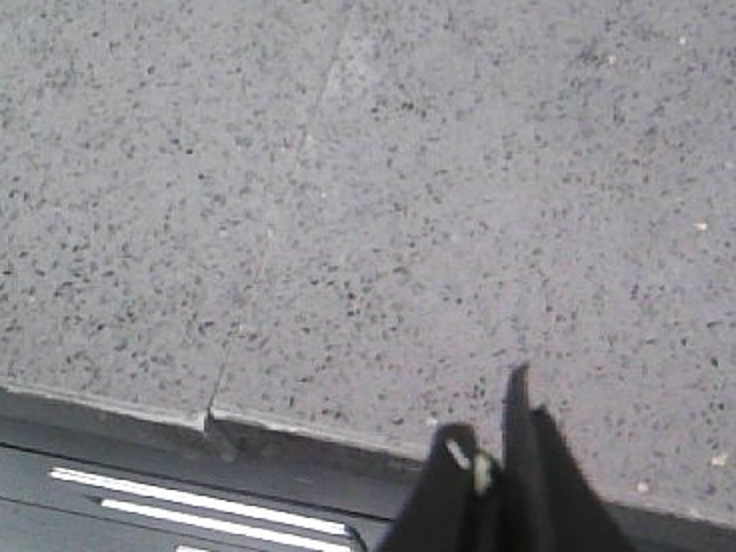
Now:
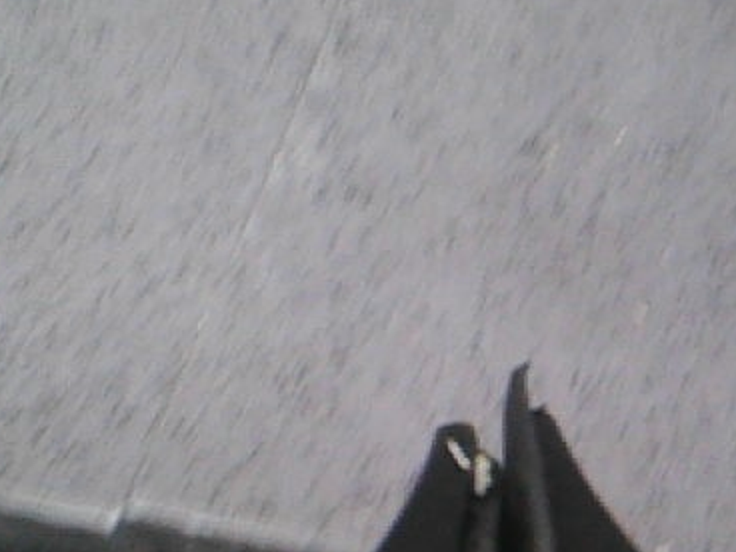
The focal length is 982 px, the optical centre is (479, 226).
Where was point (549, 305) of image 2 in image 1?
[609, 217]
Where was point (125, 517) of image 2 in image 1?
[210, 419]
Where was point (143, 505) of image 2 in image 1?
[224, 414]
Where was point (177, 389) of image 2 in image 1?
[247, 304]
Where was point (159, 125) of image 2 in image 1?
[214, 37]
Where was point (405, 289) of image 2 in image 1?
[465, 203]
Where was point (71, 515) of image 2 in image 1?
[155, 425]
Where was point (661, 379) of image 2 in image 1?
[722, 291]
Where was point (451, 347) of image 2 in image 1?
[512, 261]
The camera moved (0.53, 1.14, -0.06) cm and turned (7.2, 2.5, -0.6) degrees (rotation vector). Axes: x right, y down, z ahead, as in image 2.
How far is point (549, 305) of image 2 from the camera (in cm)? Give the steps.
Same point in image 1: (609, 217)
Lens distortion: small
Corrected for the turn = (609, 217) rotated by (-7.2, -2.5, 0.6) degrees = (566, 342)
Parallax in y = 342 - 305 = 37 px
Pixels from centre = 342 - 226 = 116 px
Depth = (focal length · move down - pixels from centre · move ahead) / parallax = (982 · 1.14 - 116 · (-0.06)) / 37 = (1119.48 - (-6.96)) / 37 = 1126.44 / 37 = 30.4 cm
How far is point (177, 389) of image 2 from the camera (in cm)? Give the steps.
Same point in image 1: (247, 304)
Lens distortion: small
Corrected for the turn = (247, 304) rotated by (-7.2, -2.5, 0.6) degrees = (195, 429)
Parallax in y = 429 - 389 = 40 px
Pixels from centre = 429 - 226 = 203 px
Depth = (focal length · move down - pixels from centre · move ahead) / parallax = (982 · 1.14 - 203 · (-0.06)) / 40 = (1119.48 - (-12.18)) / 40 = 1131.66 / 40 = 28.3 cm
